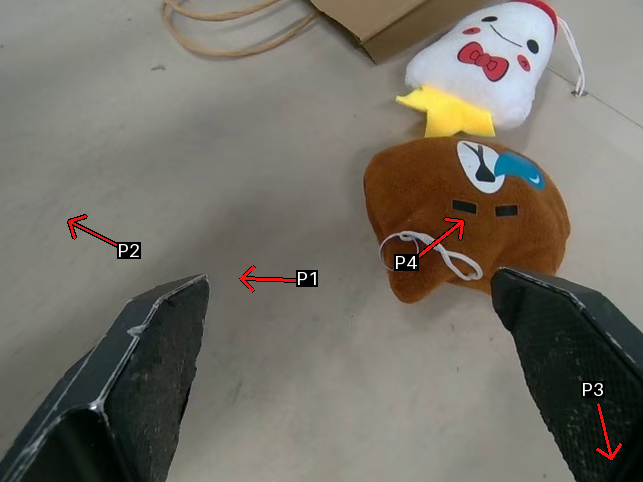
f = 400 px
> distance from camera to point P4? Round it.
7 inches
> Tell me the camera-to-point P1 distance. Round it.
8 inches
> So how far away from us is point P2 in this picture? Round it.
8 inches
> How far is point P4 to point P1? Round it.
4 inches
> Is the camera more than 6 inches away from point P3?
no
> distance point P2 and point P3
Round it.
9 inches
